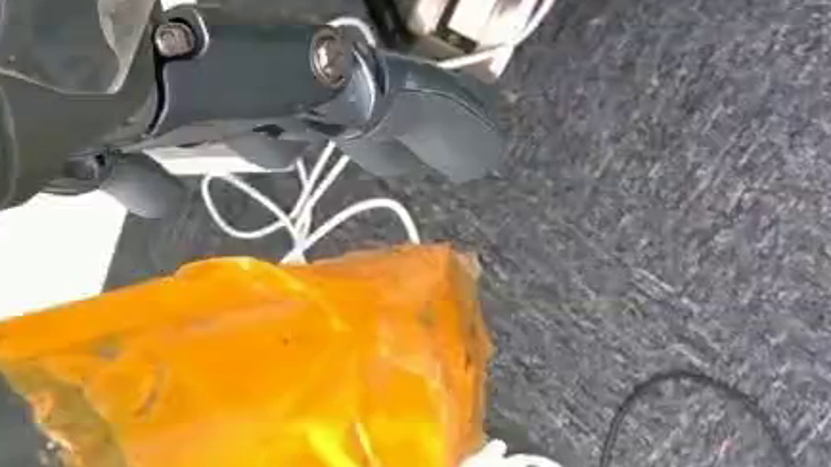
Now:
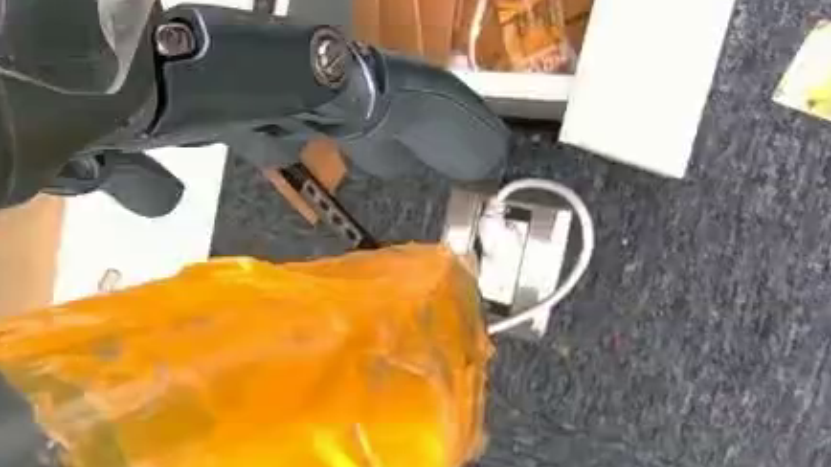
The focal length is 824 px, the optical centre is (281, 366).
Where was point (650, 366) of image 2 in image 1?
[582, 125]
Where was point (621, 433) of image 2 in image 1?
[538, 187]
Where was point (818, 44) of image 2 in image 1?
out of view
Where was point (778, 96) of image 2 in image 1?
out of view
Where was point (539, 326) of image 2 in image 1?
[496, 67]
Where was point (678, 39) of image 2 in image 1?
out of view
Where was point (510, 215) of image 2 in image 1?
out of view
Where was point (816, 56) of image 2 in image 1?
out of view
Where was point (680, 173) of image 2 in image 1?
out of view
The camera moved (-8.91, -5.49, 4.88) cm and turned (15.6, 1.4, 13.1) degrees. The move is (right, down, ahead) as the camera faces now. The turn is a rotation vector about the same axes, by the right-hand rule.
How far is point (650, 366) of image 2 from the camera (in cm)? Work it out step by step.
Same point in image 1: (582, 125)
Lens distortion: small
With the camera's turn undone = (582, 125) rotated by (-15.6, -1.4, -13.1) degrees = (511, 300)
Disparity in x = 511 - 650 = -139 px
Pixels from centre = 511 - 281 = 230 px
Depth = (focal length * move right - pixels from centre * move ahead) / disparity = (824 * (-8.91) - 230 * 4.88) / (-139) = (-7341.84 - 1122.4) / (-139) = -8464.24 / (-139) = 60.9 cm
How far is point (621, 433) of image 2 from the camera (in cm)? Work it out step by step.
Same point in image 1: (538, 187)
Lens distortion: small
With the camera's turn undone = (538, 187) rotated by (-15.6, -1.4, -13.1) degrees = (489, 364)
Disparity in x = 489 - 621 = -132 px
Pixels from centre = 489 - 281 = 208 px
Depth = (focal length * move right - pixels from centre * move ahead) / disparity = (824 * (-8.91) - 208 * 4.88) / (-132) = (-7341.84 - 1015.04) / (-132) = -8356.88 / (-132) = 63.3 cm
